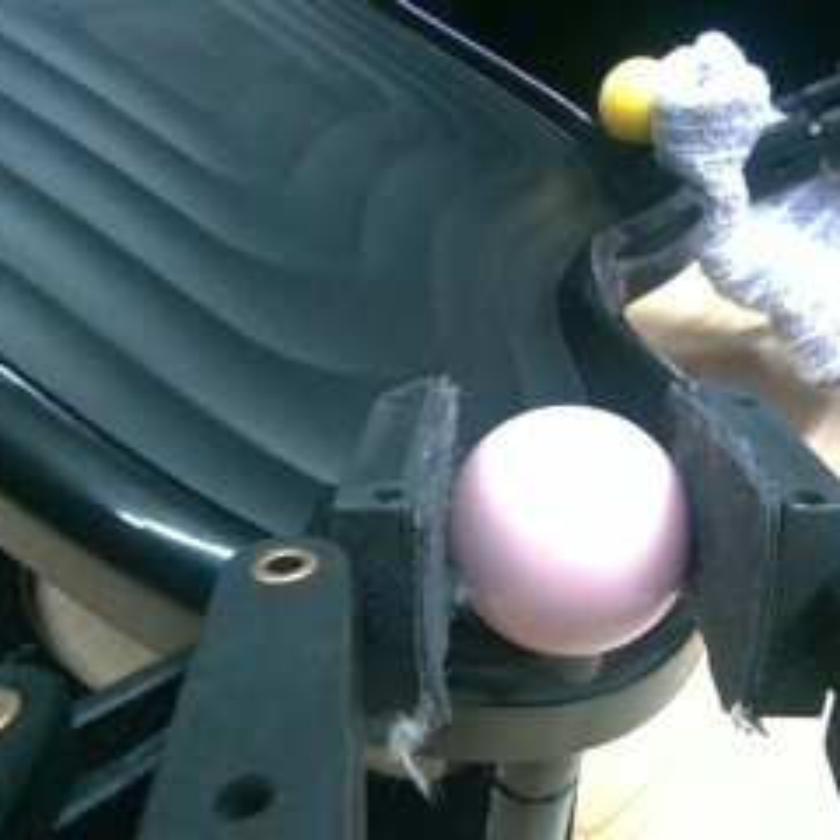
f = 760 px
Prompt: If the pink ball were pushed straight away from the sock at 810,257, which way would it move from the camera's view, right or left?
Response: left

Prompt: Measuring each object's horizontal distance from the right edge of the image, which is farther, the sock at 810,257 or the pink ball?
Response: the pink ball

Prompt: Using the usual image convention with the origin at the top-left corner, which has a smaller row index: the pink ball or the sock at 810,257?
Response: the sock

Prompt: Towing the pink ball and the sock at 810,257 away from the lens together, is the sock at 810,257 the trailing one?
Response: no

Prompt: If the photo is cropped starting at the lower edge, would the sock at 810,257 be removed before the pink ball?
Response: no

